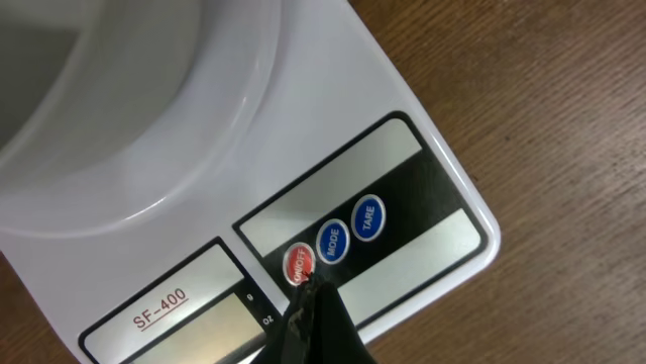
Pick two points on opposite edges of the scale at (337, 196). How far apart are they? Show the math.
True span ≈ 15.2 cm
Edge pixels: (53, 326), (410, 91)
Apparent span = √((410 − 53)² + (326 − 91)²) = 427 px
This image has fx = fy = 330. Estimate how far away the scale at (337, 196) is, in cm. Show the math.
Depth = focal length × true span / apparent span = 330 × 15.2 / 427 = 11.7 cm
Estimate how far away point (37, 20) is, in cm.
9.3
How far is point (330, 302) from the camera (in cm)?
7.8
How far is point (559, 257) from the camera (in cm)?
12.1
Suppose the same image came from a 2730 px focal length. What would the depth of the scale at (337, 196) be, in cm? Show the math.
Depth = focal length × true span / apparent span = 2730 × 15.2 / 427 = 97.2 cm
